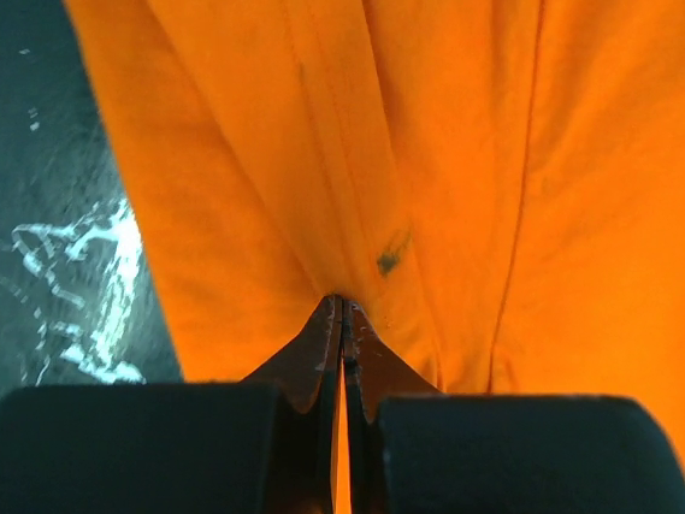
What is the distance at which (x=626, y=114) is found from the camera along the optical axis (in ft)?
0.476

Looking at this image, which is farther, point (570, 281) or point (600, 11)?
point (570, 281)

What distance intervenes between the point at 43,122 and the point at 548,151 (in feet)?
0.488

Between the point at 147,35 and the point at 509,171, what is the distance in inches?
4.34

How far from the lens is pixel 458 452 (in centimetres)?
3.1

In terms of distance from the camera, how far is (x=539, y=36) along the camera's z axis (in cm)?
13.3

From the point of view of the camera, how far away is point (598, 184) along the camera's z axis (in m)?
0.153

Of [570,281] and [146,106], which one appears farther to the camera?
[570,281]

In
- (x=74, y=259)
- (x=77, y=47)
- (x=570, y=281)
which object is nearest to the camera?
(x=77, y=47)

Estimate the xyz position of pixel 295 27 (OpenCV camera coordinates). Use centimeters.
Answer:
(-1.2, -6.0, 12.1)

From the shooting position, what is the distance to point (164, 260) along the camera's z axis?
143 mm

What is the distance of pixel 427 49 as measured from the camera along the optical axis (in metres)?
0.129

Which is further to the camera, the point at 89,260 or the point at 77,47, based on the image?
the point at 89,260

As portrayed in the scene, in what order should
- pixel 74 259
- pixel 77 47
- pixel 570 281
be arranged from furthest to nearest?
pixel 570 281, pixel 74 259, pixel 77 47

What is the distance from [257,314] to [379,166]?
6.2 cm

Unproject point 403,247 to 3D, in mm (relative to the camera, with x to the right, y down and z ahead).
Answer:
(19, -3, 146)

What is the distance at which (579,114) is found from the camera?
0.142 metres

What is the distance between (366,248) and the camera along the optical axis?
0.467ft

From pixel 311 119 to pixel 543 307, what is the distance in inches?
4.19

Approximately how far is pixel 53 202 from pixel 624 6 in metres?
0.176

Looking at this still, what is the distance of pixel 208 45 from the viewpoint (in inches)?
4.74

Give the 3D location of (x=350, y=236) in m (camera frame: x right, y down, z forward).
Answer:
(0.003, -0.006, 0.140)
